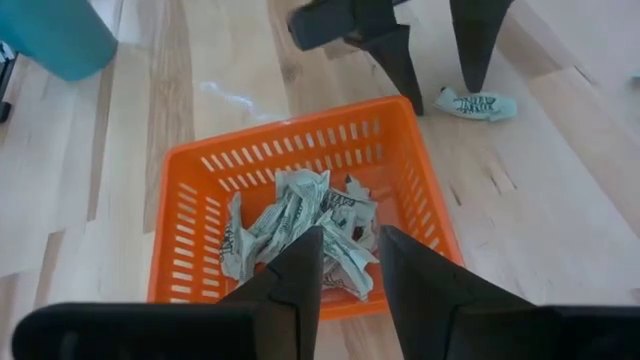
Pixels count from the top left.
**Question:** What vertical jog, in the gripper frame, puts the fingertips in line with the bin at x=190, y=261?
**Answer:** The gripper should go 5.6 centimeters down.

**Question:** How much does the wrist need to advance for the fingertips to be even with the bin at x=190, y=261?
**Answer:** Something like 6.7 centimeters.

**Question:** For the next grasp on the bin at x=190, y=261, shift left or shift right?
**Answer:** Confirmed: left.

